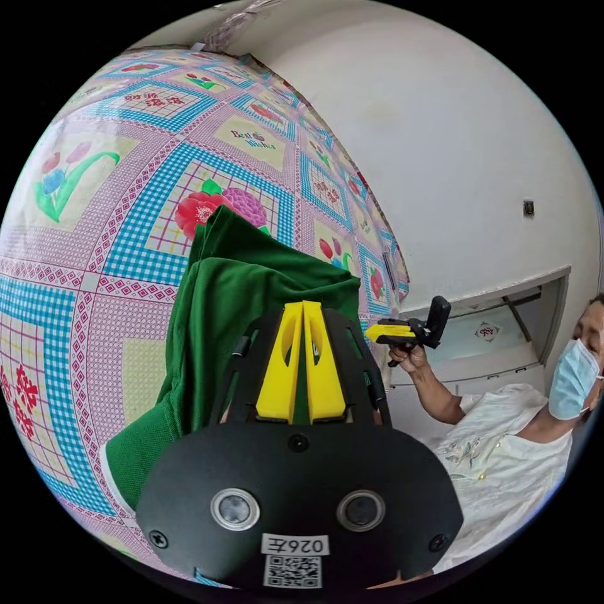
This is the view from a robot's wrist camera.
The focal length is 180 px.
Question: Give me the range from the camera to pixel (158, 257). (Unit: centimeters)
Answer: 14.9 centimeters, roughly.

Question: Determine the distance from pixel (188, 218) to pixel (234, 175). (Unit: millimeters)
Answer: I'd say 136 millimeters.

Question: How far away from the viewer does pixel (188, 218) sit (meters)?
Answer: Pixel (188, 218) sits about 0.180 meters away.

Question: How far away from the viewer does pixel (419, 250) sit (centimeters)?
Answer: About 95.3 centimeters from the camera.

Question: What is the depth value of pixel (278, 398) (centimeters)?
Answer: Depth: 6.6 centimeters.

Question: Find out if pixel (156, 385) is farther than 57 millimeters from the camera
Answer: Yep.

